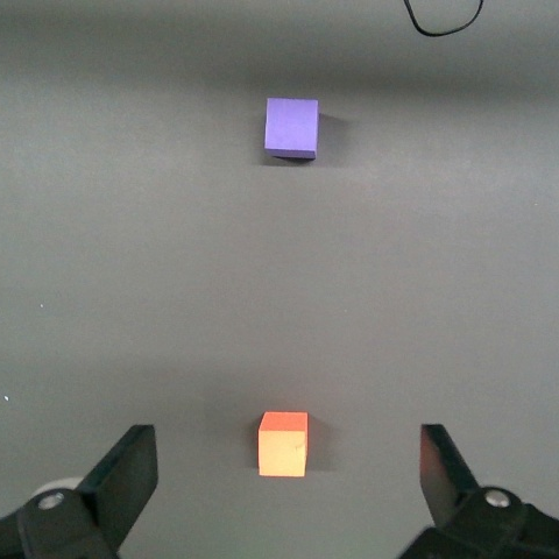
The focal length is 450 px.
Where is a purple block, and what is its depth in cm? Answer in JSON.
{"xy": [291, 127], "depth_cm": 53.2}
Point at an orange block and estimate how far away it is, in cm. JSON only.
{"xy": [283, 444], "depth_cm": 57.9}
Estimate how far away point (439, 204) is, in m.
0.592
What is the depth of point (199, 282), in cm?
61.8
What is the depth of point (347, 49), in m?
0.576
